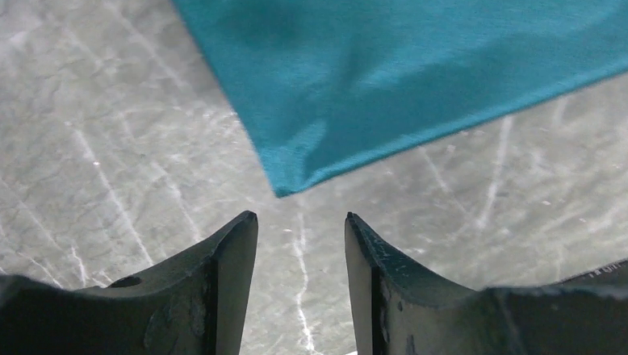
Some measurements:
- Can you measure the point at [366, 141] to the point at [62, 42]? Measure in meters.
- 0.149 m
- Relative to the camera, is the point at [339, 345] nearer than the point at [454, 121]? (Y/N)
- N
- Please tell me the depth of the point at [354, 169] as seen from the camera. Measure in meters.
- 0.208 m
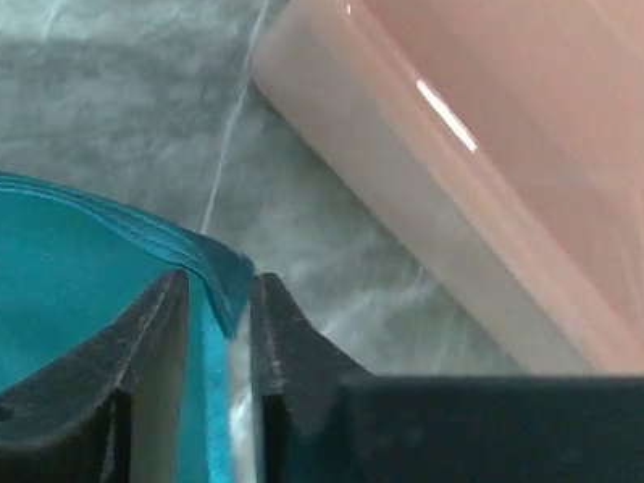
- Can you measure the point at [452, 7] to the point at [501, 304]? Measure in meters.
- 0.133 m
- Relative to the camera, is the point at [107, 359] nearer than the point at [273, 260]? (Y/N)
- Y
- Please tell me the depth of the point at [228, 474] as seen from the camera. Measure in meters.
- 0.263 m
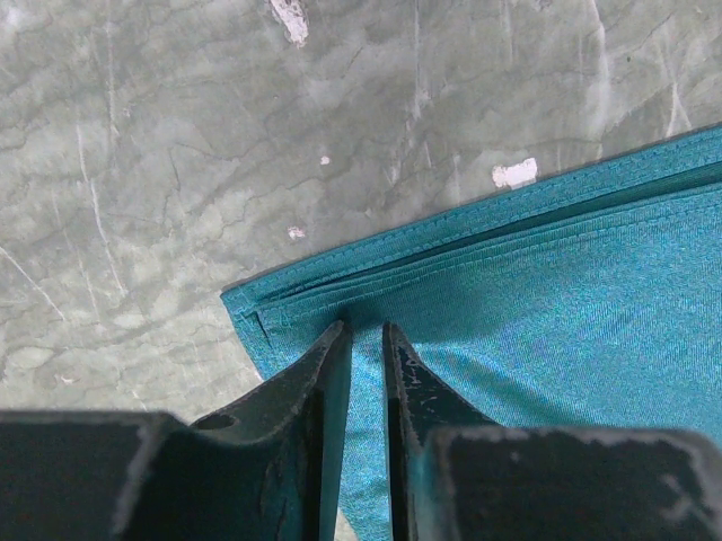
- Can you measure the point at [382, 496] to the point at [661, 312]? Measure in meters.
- 0.117 m
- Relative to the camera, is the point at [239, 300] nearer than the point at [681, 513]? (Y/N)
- N
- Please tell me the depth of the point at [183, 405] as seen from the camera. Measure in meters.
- 0.170 m
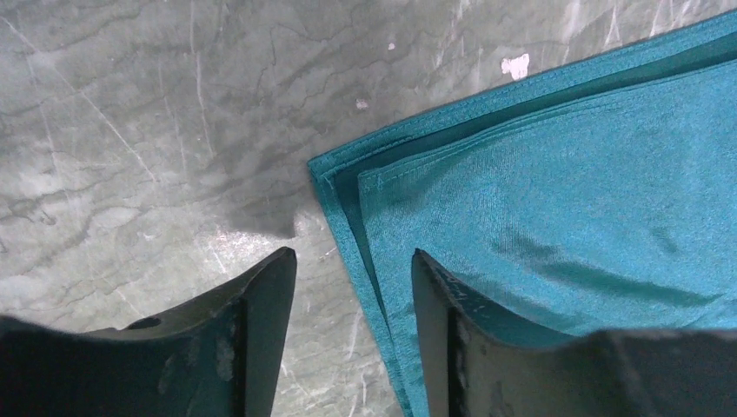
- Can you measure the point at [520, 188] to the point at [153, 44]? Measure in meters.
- 0.156 m
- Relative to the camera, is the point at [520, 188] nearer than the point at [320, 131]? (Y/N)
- N
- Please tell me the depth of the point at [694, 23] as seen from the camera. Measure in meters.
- 0.155 m
